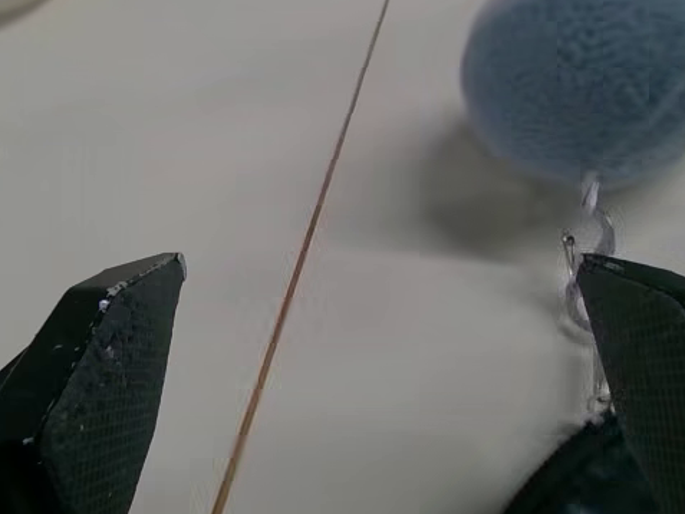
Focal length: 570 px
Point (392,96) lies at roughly 210 mm from the camera.
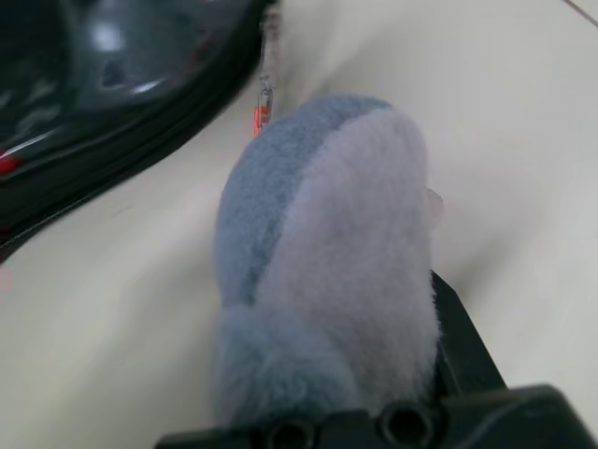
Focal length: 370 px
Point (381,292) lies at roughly 64 mm from the camera.
